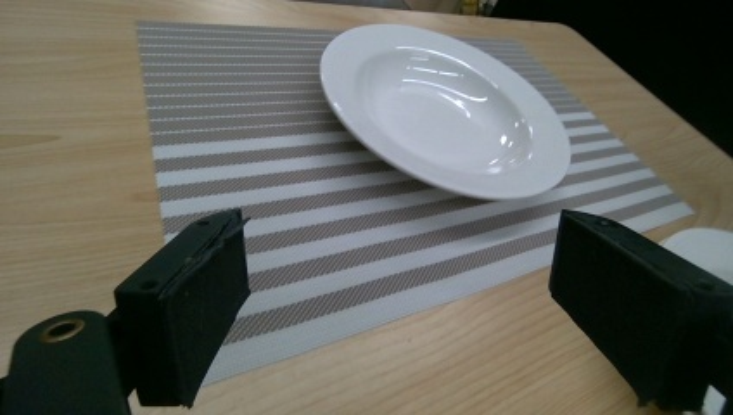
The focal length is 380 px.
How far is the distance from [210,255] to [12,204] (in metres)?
0.185

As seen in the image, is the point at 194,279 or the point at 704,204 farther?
the point at 704,204

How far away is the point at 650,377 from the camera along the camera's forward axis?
6.7 cm

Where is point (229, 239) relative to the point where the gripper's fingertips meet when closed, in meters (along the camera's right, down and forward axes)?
(-0.039, -0.001, -0.032)

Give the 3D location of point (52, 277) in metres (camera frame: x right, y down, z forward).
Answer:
(-0.145, 0.032, 0.172)

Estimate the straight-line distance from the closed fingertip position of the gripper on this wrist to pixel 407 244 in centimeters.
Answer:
13.0

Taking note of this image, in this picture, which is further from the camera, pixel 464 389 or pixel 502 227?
pixel 502 227

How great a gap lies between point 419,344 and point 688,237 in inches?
7.98

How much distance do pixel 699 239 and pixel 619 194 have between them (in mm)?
106

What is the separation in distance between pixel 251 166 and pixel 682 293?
22.8cm

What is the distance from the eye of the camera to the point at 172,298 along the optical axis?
62 millimetres

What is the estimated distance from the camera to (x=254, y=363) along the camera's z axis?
174mm

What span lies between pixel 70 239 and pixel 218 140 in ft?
0.335

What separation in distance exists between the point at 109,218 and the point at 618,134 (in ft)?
1.601

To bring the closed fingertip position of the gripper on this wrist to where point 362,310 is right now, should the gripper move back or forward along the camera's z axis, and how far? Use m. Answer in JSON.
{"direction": "forward", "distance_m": 0.092}

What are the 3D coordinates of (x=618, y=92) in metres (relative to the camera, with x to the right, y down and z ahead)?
(0.336, -0.154, 0.497)

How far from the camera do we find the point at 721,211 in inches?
15.07

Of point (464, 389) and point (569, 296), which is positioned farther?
point (464, 389)

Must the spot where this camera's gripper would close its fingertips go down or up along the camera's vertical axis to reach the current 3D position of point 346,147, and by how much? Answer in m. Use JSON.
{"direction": "up", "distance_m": 0.052}

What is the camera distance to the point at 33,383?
0.049 meters

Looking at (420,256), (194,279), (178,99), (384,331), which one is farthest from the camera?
(178,99)

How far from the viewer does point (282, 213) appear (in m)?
0.230

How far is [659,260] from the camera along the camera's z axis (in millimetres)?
69

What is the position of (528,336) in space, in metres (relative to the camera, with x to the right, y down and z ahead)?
(0.097, 0.077, 0.225)

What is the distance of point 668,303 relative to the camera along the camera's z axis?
2.48 inches

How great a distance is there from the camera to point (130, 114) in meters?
0.243

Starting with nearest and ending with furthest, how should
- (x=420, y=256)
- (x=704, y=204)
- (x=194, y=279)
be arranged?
(x=194, y=279), (x=420, y=256), (x=704, y=204)
